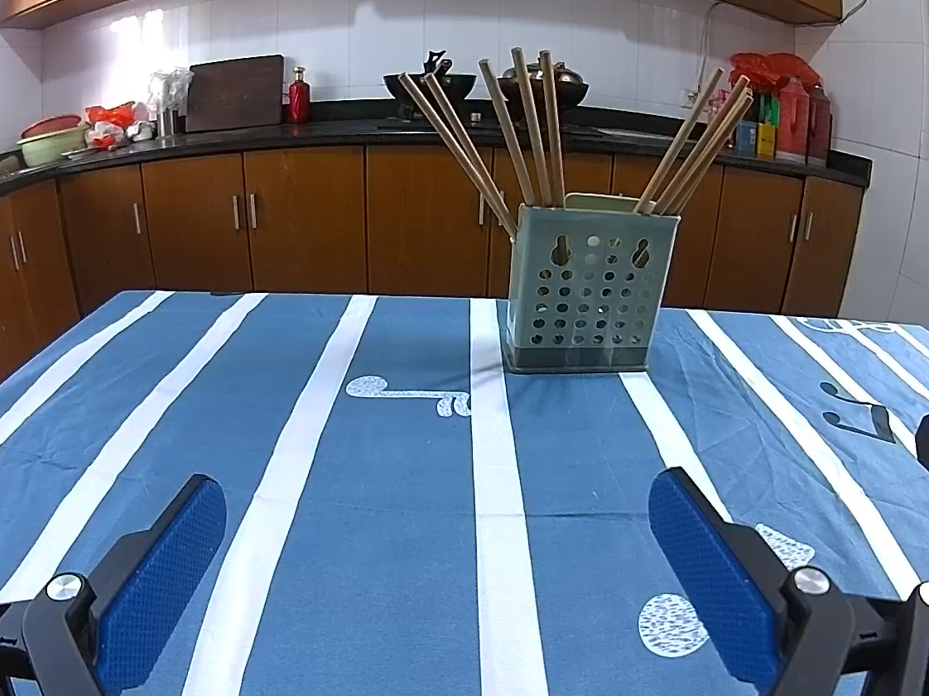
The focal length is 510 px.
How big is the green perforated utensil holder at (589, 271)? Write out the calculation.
Real size: about 15.5 cm
Edges: (583, 371), (599, 195)
Size in the image = sqrt((599 - 583)^2 + (371 - 195)^2) = 177 px
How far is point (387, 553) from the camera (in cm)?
25.1
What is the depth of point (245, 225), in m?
1.508
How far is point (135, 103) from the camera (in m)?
1.790
